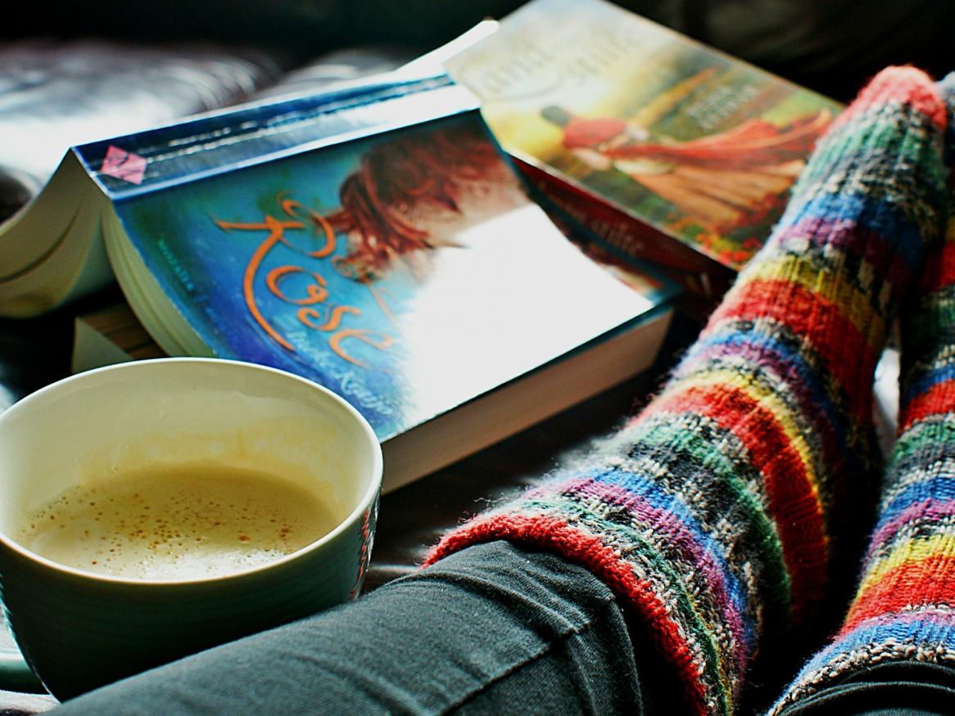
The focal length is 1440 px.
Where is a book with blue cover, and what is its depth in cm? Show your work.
Pixel: (363, 261)
Edges: (62, 170), (654, 356)
Apparent span = sqrt((654 - 62)^2 + (356 - 170)^2) = 621 px
Physical span ≈ 20.0 cm
Depth = focal length * physical span / apparent span = 1440 * 20.0 / 621 = 46.4 cm
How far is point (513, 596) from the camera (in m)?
0.354
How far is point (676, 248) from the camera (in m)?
0.524
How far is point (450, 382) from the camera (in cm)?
44.0
